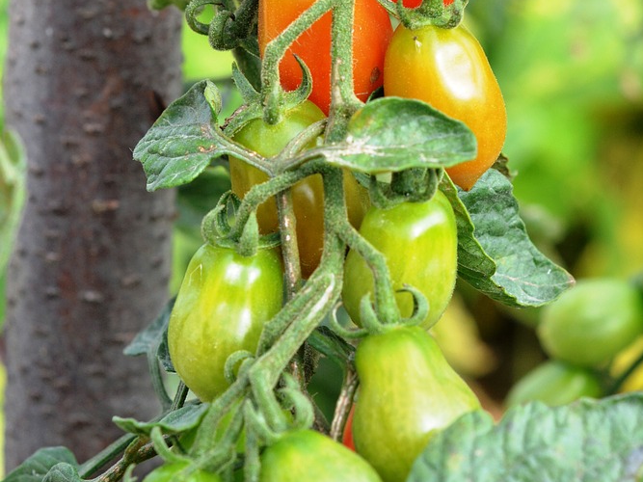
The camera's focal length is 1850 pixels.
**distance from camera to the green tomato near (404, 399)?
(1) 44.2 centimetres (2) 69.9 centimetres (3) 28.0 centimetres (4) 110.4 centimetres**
1

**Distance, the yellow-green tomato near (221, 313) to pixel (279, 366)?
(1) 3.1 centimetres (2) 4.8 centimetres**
1

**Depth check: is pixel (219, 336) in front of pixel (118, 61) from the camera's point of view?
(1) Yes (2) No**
1

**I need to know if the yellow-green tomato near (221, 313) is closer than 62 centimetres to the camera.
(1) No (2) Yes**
2

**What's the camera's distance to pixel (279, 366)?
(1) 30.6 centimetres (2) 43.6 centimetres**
2

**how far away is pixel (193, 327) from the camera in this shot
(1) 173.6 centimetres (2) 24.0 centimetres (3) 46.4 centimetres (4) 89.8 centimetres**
3

